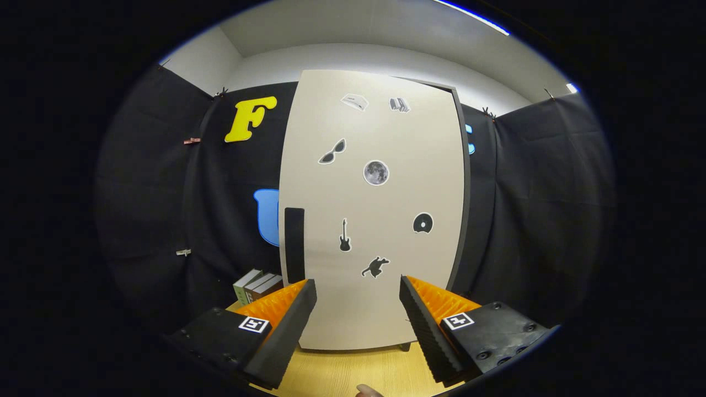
What is the depth value of the spot at pixel (x=498, y=286)?
I'd say 774 millimetres.
Compute the depth of the spot at pixel (x=458, y=287) in camera coordinates.
That's 867 millimetres.
What depth does the camera see the spot at pixel (x=231, y=192) at?
Close to 639 millimetres.
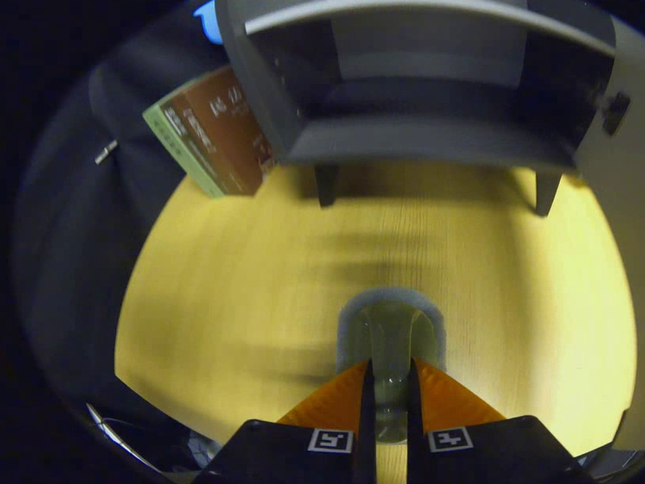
What is the depth value of the open cabinet seen at (x=426, y=138)?
I'd say 202 millimetres.
Compute the depth of the spot at pixel (x=558, y=417) in camera coordinates.
That's 114 millimetres.
What depth does the camera see the spot at pixel (x=240, y=169) at?
Close to 335 millimetres.
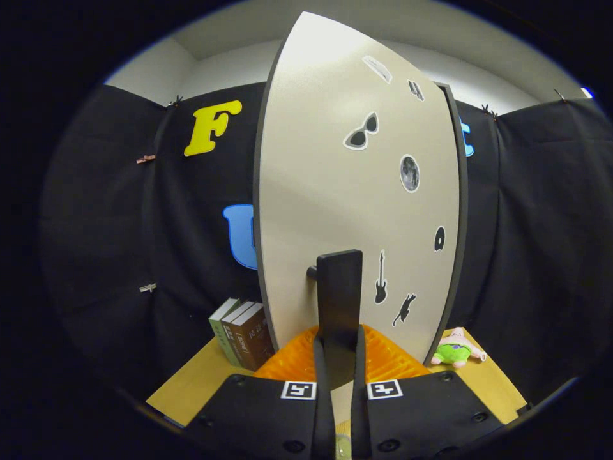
What is the depth value of the spot at pixel (x=221, y=177)?
I'd say 518 millimetres.
Compute the depth of the spot at pixel (x=243, y=283) in camera coordinates.
That's 529 millimetres.
What depth does the camera see the spot at pixel (x=224, y=112) at?
Close to 476 millimetres.
